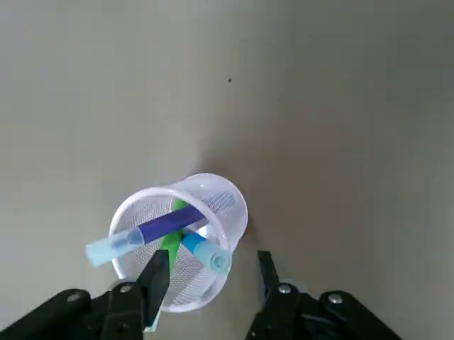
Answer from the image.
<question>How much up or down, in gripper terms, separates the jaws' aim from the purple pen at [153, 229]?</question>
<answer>0.003 meters up</answer>
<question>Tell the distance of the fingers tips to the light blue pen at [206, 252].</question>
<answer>0.026 meters</answer>
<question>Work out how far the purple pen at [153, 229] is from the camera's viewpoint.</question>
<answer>0.203 meters</answer>
